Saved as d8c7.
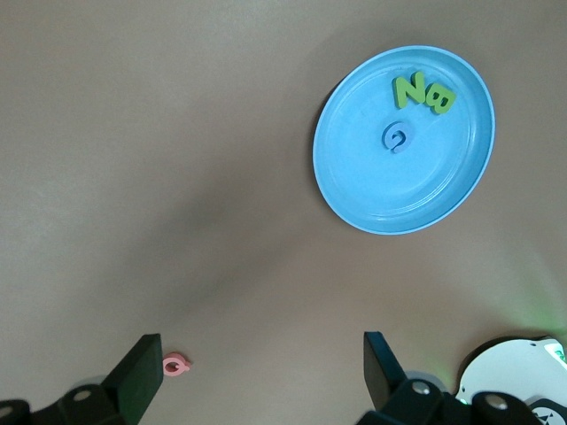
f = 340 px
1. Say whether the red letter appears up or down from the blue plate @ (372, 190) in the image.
down
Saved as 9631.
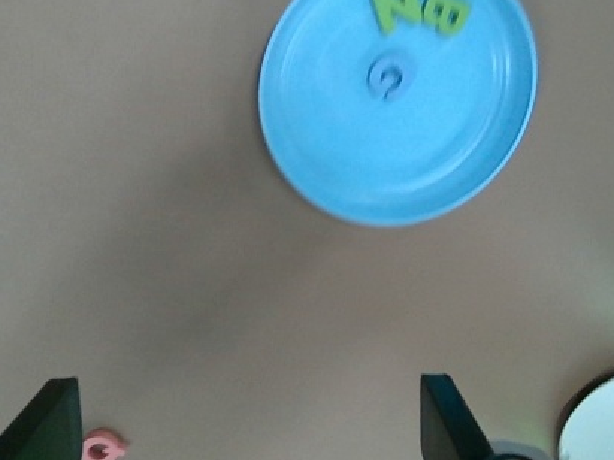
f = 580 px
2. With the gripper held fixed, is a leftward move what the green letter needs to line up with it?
yes
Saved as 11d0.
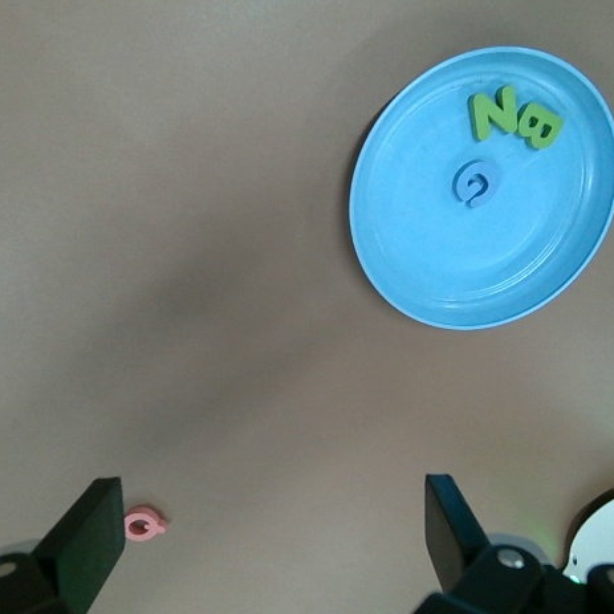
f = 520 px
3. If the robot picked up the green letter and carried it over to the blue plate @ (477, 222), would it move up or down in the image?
down
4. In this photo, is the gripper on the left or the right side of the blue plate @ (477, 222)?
left
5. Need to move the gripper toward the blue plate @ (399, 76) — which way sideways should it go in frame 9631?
right
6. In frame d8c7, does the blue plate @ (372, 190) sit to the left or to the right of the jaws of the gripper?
right
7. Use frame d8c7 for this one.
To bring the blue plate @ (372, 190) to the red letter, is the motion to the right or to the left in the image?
left
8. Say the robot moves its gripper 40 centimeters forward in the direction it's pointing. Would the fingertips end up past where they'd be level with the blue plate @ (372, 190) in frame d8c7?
yes
